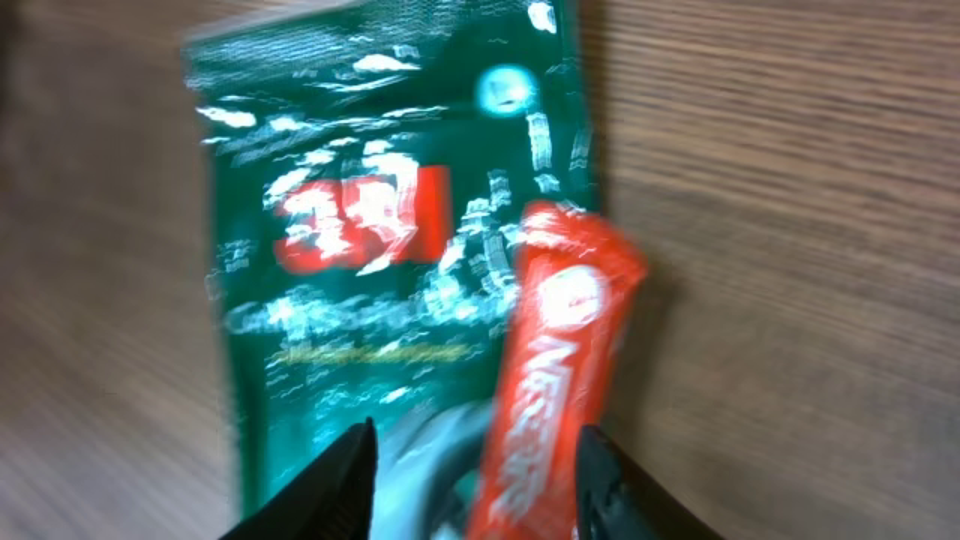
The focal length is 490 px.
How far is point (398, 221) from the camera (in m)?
0.154
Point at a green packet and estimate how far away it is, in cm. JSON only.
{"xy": [392, 110], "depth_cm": 15.6}
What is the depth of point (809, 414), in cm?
12.3
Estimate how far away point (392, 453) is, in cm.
14.7
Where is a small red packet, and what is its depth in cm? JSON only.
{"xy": [581, 267], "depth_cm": 12.5}
